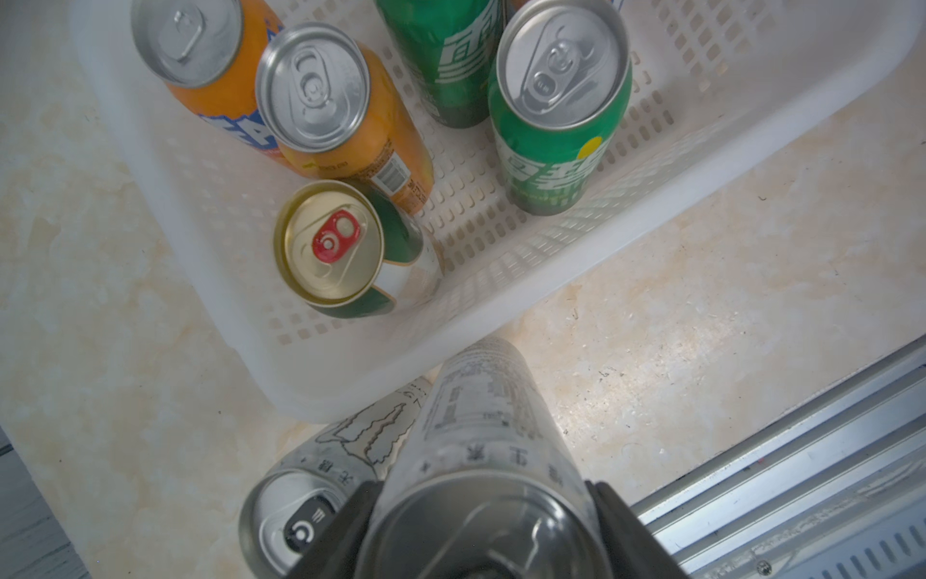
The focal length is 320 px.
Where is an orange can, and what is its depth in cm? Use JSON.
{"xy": [329, 101], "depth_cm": 14.6}
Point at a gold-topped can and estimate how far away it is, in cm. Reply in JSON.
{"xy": [358, 260], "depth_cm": 14.8}
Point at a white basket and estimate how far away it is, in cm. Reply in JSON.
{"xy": [744, 69], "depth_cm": 18.9}
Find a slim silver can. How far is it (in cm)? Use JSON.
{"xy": [310, 483], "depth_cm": 13.2}
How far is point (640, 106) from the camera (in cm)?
23.5
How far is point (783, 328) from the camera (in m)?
0.239
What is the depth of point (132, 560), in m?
0.310
